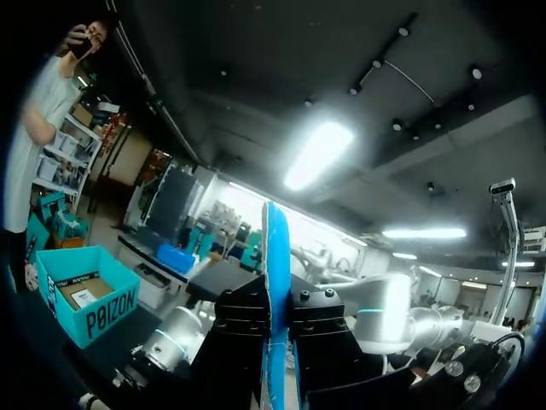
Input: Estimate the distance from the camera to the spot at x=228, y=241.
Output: It's roughly 6.20 metres from the lens.
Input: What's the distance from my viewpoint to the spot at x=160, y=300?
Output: 1.31 metres, roughly.
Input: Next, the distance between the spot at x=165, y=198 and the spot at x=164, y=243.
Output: The distance is about 0.48 metres.
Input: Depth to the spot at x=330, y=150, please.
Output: About 2.12 metres from the camera.
